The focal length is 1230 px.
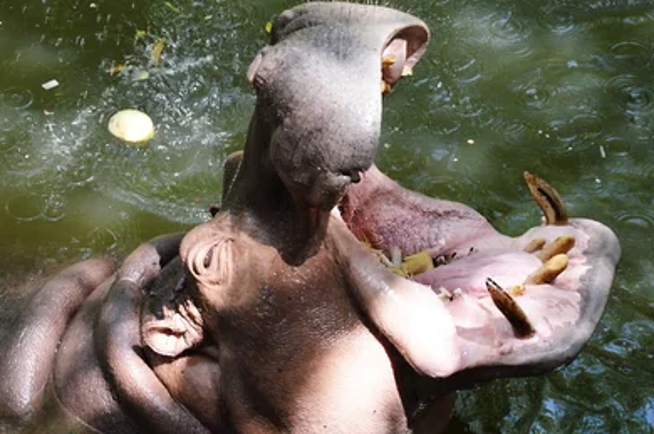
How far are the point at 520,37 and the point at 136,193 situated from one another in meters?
2.27

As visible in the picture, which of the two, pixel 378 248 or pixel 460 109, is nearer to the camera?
pixel 378 248

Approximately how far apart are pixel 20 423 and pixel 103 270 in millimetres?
718

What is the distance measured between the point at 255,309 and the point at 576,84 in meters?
3.20

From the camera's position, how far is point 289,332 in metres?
3.56

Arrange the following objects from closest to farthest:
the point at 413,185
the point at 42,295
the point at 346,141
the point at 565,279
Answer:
the point at 346,141 → the point at 565,279 → the point at 42,295 → the point at 413,185

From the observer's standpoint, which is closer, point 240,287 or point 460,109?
point 240,287

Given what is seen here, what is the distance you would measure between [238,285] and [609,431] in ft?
5.81

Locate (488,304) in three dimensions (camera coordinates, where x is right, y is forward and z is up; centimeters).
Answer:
(45, 342, -24)

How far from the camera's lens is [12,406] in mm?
4220

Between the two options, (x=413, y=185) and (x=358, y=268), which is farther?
(x=413, y=185)

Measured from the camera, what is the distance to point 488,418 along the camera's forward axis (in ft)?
15.2

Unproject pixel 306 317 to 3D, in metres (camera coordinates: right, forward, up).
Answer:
(-0.06, 3.53, -0.29)

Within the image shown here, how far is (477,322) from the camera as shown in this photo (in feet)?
11.0

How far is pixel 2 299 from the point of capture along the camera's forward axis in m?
4.49

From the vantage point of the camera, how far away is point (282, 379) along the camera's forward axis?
3652mm

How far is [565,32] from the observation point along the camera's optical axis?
6.56 m

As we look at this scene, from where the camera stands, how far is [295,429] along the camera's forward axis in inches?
149

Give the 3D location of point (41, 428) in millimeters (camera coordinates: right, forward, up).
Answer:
(-997, 4246, -737)

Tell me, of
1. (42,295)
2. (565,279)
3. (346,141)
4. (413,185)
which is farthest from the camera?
(413,185)

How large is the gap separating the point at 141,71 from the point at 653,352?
2950mm

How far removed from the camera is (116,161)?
579cm

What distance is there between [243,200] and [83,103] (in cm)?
284
